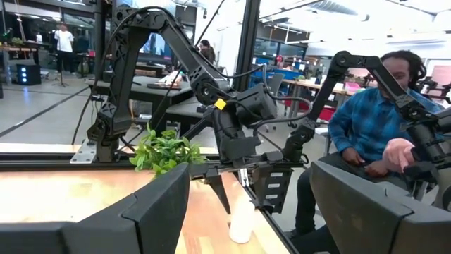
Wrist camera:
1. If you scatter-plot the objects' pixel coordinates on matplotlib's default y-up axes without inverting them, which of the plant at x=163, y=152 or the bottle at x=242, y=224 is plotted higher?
The bottle
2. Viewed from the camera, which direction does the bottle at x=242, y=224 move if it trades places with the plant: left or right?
Left
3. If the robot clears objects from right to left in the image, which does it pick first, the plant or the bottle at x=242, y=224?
The bottle
